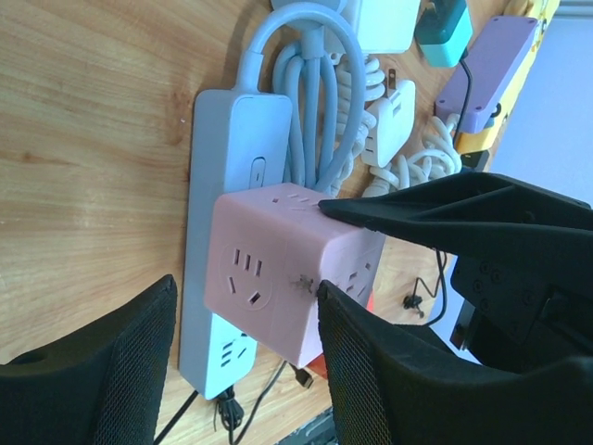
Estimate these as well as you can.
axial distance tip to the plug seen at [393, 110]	194 millimeters
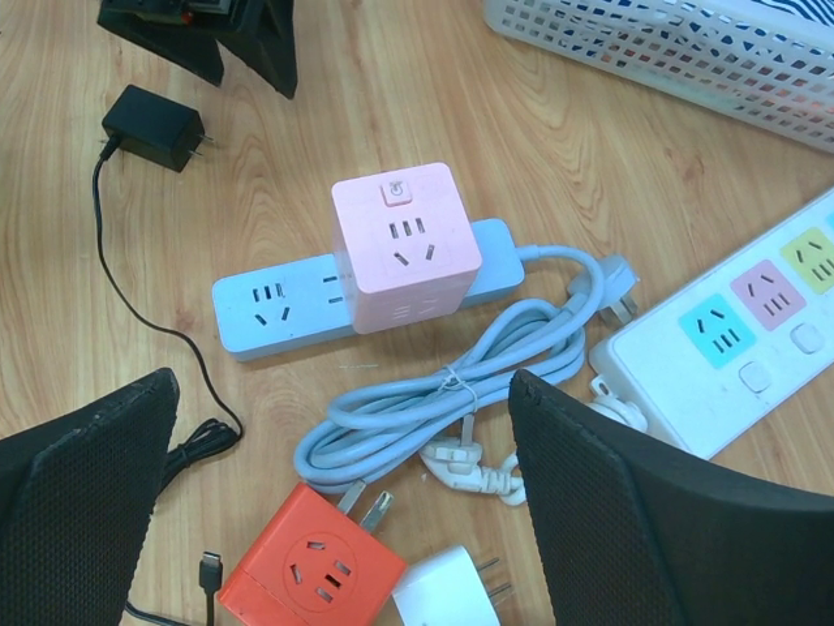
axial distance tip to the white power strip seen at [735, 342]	106 millimeters
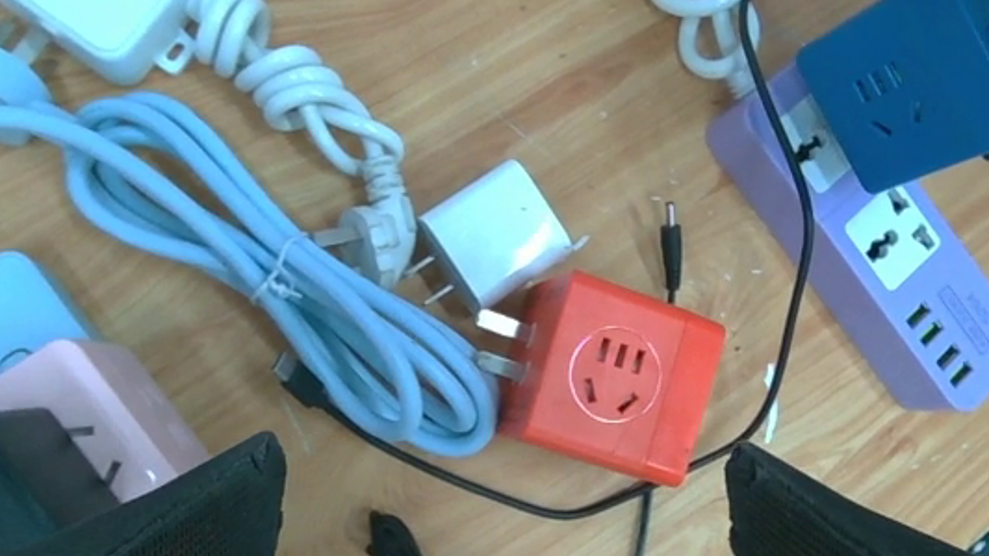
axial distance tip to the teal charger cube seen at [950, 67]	145 millimeters
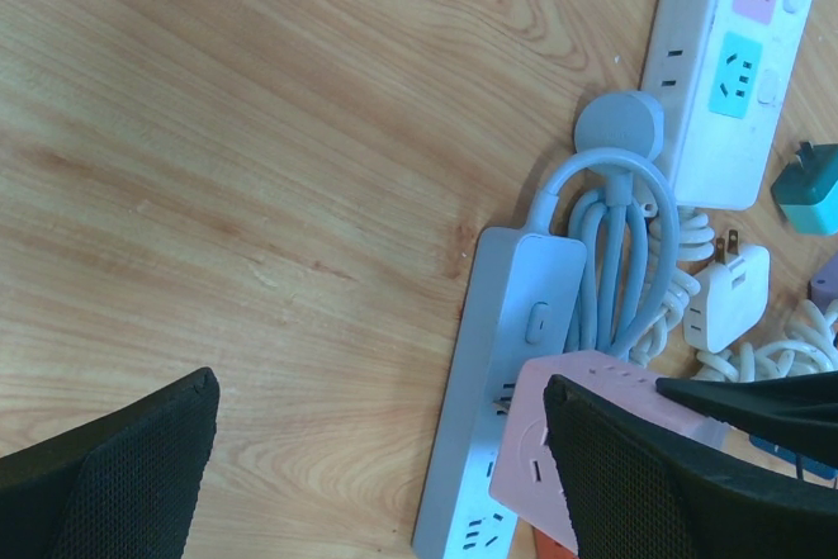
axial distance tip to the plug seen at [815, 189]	195 millimeters
